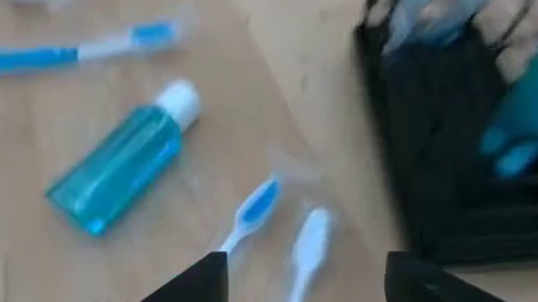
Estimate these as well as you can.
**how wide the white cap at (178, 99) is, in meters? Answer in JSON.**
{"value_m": 0.021}

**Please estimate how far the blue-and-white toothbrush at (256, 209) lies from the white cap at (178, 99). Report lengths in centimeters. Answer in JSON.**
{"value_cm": 7.4}

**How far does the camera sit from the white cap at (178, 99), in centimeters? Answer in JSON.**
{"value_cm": 23.7}

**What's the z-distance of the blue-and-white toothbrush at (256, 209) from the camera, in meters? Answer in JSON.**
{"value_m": 0.212}

